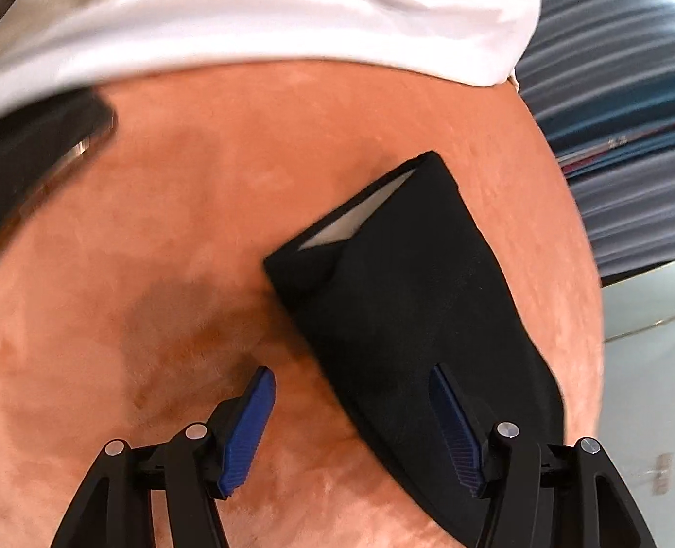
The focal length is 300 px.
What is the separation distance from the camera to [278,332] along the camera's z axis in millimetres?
135

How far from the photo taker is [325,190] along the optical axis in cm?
17.4

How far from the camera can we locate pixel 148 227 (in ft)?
0.363

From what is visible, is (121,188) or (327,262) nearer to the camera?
(121,188)

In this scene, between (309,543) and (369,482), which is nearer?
(309,543)

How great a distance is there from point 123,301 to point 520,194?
0.543 metres

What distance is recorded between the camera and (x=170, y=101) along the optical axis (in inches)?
4.93

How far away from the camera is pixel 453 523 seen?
15.8 centimetres

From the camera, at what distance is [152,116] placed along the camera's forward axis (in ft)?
0.390

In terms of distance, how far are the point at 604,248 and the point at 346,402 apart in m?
2.311

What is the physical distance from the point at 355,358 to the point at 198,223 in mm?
102

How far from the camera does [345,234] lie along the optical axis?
0.172 m

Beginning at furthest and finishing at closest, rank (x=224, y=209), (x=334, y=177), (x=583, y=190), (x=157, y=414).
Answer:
1. (x=583, y=190)
2. (x=334, y=177)
3. (x=224, y=209)
4. (x=157, y=414)

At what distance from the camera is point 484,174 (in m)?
0.341

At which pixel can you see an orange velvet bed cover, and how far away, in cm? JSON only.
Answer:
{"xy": [157, 271], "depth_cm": 10.9}

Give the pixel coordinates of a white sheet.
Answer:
(254, 23)

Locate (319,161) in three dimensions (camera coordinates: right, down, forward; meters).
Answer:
(-0.012, -0.070, 0.177)

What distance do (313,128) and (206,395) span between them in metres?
0.166

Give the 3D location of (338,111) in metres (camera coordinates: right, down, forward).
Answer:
(-0.001, -0.122, 0.201)

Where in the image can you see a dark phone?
[26, 159]
